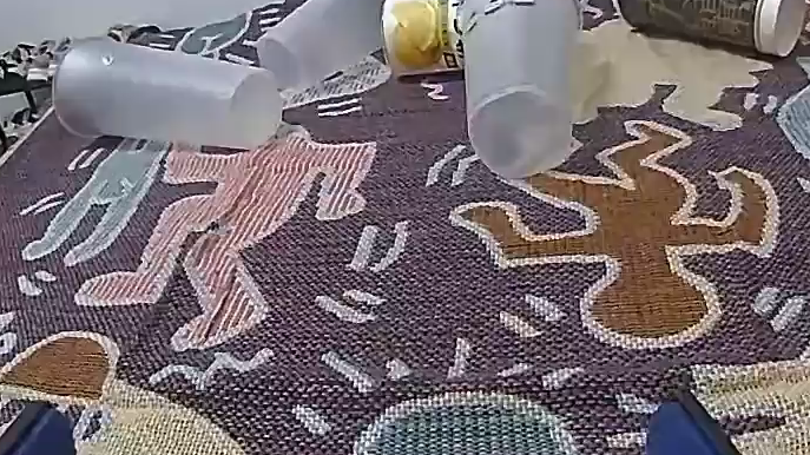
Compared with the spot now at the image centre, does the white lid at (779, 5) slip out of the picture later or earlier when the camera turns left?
earlier

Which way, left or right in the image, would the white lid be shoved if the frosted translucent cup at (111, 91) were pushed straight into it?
right

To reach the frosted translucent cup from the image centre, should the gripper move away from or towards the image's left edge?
towards

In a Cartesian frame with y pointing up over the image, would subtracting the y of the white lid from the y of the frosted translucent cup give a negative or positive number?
negative

